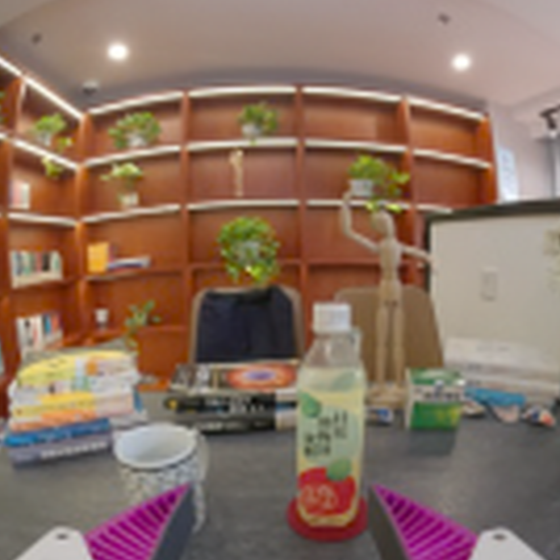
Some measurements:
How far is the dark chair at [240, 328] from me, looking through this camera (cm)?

117 cm.

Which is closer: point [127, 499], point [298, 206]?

Point [127, 499].

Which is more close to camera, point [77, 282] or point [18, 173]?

Point [18, 173].

